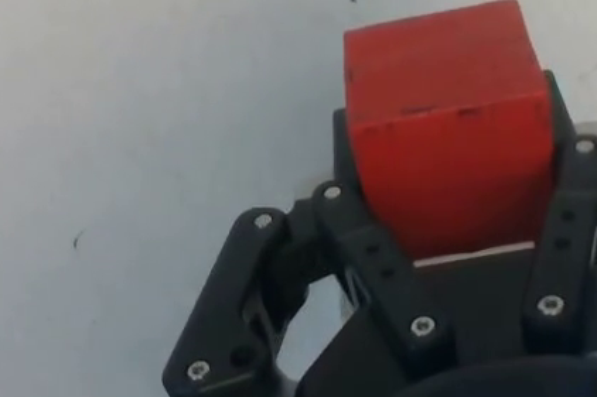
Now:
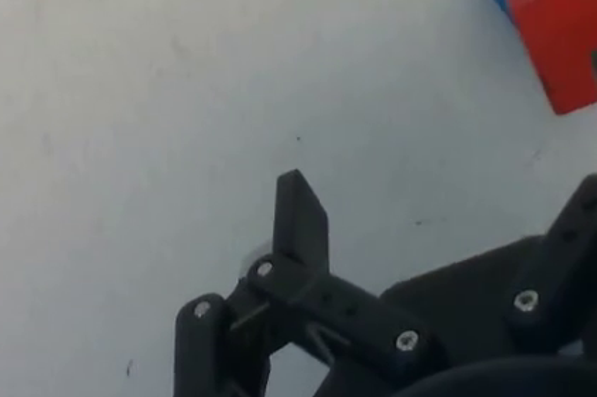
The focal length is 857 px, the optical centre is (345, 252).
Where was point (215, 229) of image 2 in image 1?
[226, 91]
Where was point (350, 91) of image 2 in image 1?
out of view
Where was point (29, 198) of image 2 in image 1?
[11, 11]
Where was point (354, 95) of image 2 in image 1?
out of view
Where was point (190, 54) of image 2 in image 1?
out of view
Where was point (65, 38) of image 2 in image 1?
out of view
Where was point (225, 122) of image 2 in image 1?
out of view
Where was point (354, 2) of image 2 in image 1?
out of view
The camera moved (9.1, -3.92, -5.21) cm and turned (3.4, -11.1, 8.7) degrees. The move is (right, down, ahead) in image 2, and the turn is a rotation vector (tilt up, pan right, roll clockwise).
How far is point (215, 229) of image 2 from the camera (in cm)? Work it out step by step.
Same point in image 1: (226, 91)
Lens distortion: small
Without the rotation = (226, 91) rotated by (-3.4, 11.1, -8.7) degrees = (374, 151)
Disparity in x = 374 - 215 = 159 px
Pixels from centre = 374 - 345 = 29 px
Depth = (focal length * move right - pixels from centre * move ahead) / disparity = (857 * 9.1 - 29 * (-5.21)) / 159 = (7798.7 - (-151.09)) / 159 = 7949.79 / 159 = 50.0 cm
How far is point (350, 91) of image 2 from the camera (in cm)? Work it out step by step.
Same point in image 1: out of view, so can't triangulate
Depth by eye ≈ 44.0 cm
